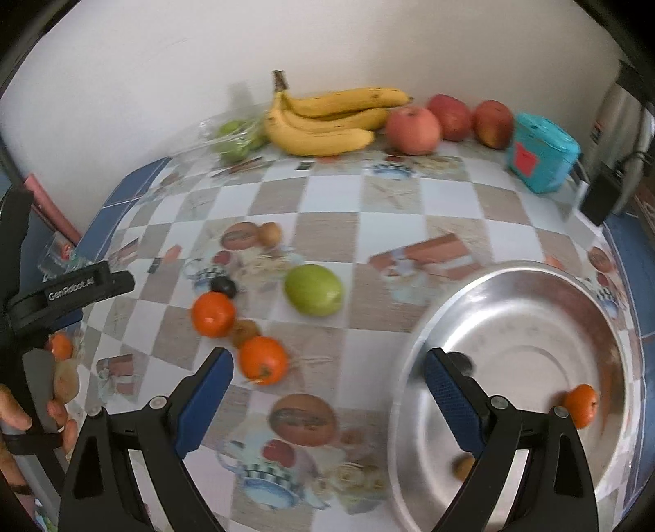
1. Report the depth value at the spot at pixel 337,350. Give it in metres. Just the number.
0.188
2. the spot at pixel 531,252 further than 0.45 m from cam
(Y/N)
N
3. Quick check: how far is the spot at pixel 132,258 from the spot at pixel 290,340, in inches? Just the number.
11.9
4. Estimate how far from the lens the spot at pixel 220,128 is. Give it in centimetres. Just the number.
40.1
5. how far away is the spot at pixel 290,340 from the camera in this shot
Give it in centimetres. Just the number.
19.9
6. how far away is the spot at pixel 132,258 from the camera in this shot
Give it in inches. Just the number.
11.9
